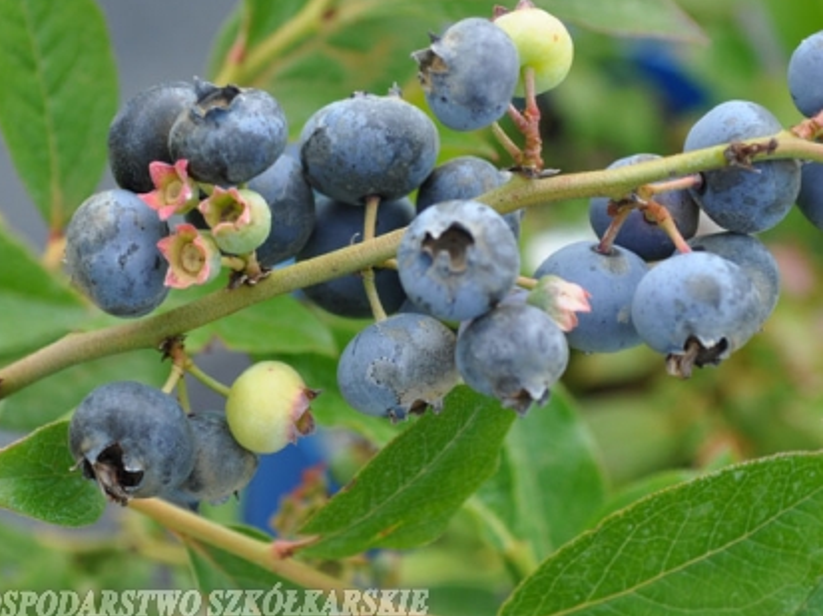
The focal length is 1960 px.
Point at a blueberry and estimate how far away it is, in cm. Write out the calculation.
Location: (367, 148)
Edges: (301, 154), (437, 142)
Apparent span = √((437 - 301)² + (154 - 142)²) = 137 px
Actual span ≈ 1.4 cm
Depth = focal length · actual span / apparent span = 1960 · 1.4 / 137 = 20.0 cm
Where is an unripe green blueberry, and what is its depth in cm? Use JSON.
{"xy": [270, 407], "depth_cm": 20.5}
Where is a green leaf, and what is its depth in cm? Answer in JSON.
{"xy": [40, 54], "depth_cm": 26.0}
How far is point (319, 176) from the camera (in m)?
0.204
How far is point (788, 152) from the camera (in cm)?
19.5
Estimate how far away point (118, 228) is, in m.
0.197
